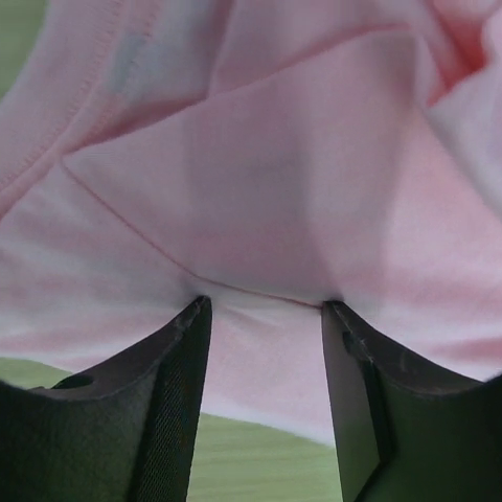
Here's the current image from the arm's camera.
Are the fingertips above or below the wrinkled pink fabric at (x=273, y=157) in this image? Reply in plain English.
In the image, the fingertips are below the wrinkled pink fabric at (x=273, y=157).
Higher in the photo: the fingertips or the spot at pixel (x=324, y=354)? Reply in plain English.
The fingertips are higher in the photo.
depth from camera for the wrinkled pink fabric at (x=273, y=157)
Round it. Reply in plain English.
Maybe 12 centimetres.
